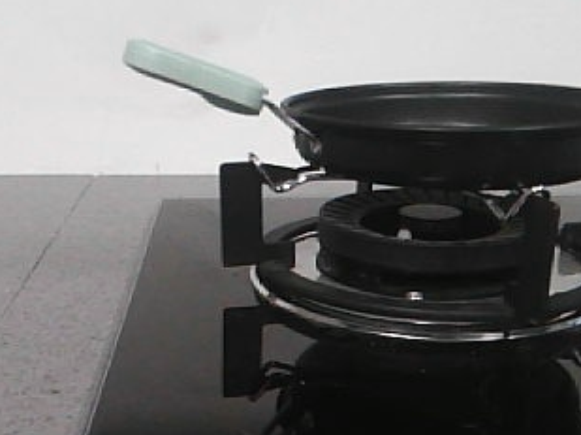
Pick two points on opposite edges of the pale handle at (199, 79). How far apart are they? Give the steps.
Actual size ~ 7.0 cm
Edges: (125, 51), (273, 107)
Apparent size = sqrt((273 - 125)**2 + (107 - 51)**2) = 158 px
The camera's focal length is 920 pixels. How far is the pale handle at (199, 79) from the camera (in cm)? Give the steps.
Depth = focal length * actual size / apparent size = 920 * 7.0 / 158 = 40.8 cm
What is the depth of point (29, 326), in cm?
42.8
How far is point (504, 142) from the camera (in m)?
0.366
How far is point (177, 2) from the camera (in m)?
0.675
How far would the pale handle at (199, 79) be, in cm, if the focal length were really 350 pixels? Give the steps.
Depth = focal length * actual size / apparent size = 350 * 7.0 / 158 = 15.5 cm
